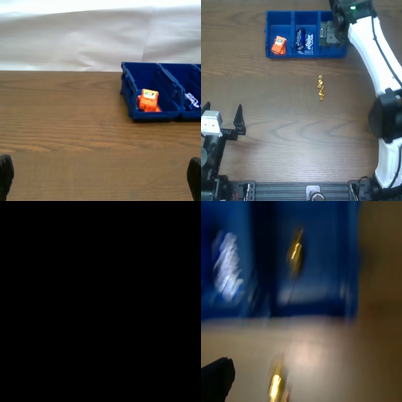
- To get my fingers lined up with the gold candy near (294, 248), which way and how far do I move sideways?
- 3.6cm left
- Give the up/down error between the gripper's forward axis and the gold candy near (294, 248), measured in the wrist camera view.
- 2.5cm up
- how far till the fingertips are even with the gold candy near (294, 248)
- 16.2cm
